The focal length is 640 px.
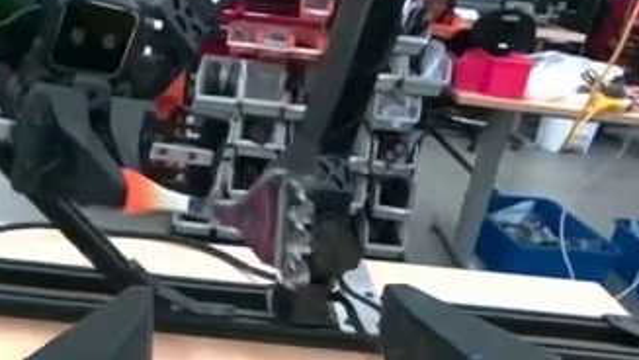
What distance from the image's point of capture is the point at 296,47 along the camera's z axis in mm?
2146

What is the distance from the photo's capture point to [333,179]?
553mm

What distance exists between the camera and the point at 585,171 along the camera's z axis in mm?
4089

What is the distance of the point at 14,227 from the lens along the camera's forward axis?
66.6cm

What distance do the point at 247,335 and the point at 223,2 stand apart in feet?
0.978

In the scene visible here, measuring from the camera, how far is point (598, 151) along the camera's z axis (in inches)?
181.00

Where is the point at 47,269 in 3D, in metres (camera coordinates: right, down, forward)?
(-0.267, 0.088, 0.585)

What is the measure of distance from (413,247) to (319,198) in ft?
7.387

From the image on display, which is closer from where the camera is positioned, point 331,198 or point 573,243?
point 331,198

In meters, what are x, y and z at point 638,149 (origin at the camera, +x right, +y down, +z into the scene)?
(2.118, -0.198, 4.735)

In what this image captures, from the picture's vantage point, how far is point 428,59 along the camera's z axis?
213.1 cm

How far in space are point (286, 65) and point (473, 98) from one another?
0.618m

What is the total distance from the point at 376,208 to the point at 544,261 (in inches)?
29.96

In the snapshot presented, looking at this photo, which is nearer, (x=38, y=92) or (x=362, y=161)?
(x=38, y=92)

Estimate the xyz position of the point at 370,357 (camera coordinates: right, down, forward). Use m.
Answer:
(0.044, 0.163, 0.594)

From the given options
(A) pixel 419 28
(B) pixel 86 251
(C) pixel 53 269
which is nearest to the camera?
(B) pixel 86 251

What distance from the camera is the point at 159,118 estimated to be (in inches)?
15.06

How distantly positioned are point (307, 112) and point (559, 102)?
184.8cm

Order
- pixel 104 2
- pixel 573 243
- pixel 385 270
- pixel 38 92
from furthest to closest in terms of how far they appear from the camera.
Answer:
1. pixel 573 243
2. pixel 385 270
3. pixel 104 2
4. pixel 38 92

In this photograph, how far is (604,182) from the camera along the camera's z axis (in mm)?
3927

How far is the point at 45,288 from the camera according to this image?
22.44 inches

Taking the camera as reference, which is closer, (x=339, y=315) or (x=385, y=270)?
(x=339, y=315)

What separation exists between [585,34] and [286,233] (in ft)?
14.430
